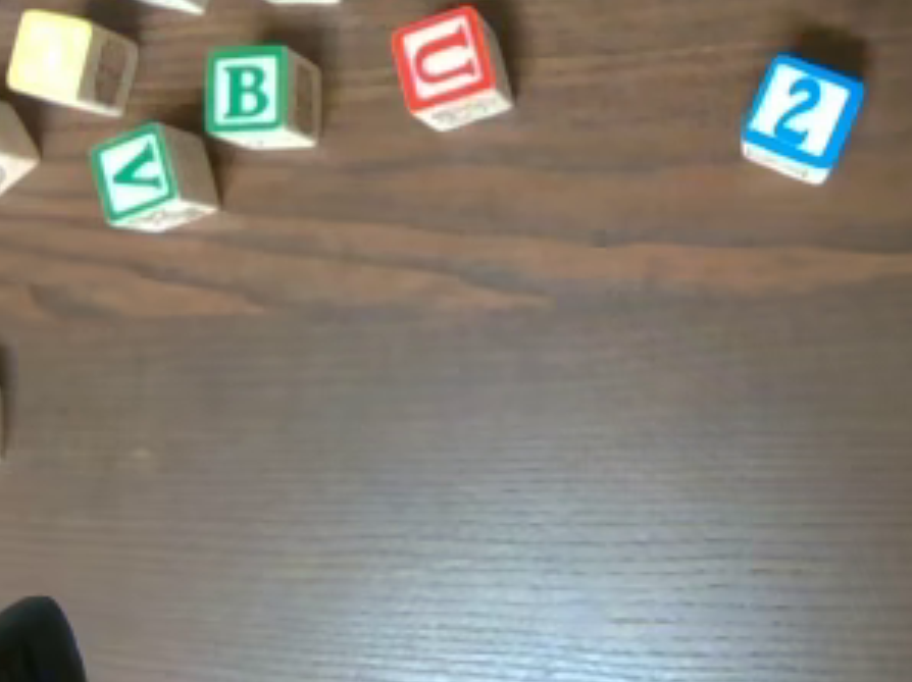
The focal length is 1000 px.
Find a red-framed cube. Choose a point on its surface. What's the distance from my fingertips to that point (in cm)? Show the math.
Where the fingertips would meet: at (544, 650), depth ≈ 9.5 cm
Red-framed cube: at (445, 47), depth ≈ 33.0 cm
Forward = object depth - fingertip depth = 33.0 - 9.5 = 23.5 cm
Right of the fingertips ≈ -3.4 cm
Down from the fingertips ≈ -11.4 cm
Total distance = √(forward² + right² + down²) = √(23.5² + (-3.4)² + (-11.4)²) = 26.3 cm
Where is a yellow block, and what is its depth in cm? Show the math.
Location: (56, 35)
Edges: (40, 95), (60, 18)
Size in pixels = √((60 - 40)² + (95 - 18)²) = 80 px
Real size ≈ 2.9 cm
Distance = focal length · real size / size in pixels = 1000 · 2.9 / 80 = 36.2 cm
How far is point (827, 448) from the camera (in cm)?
33.0
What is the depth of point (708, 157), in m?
0.342
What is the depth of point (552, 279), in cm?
35.1
